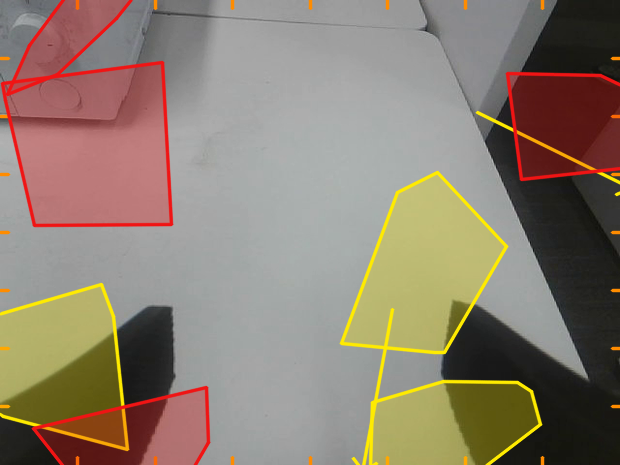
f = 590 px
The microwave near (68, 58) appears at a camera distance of 18.3 in.
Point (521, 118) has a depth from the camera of 77.5 in.
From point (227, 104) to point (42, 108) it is 6.3 in.
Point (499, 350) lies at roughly 3.8 in from the camera.
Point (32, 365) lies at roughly 14.7 in from the camera.
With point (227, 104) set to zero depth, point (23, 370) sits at -7.5 in.
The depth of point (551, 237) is 63.7 in.
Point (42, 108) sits 20.0 in from the camera.
